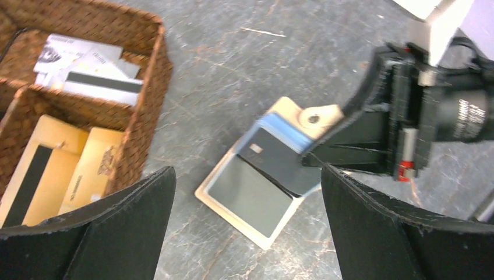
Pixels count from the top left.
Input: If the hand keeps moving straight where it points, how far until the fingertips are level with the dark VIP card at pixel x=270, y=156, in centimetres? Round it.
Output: 7 cm
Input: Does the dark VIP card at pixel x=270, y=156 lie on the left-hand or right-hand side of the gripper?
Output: right
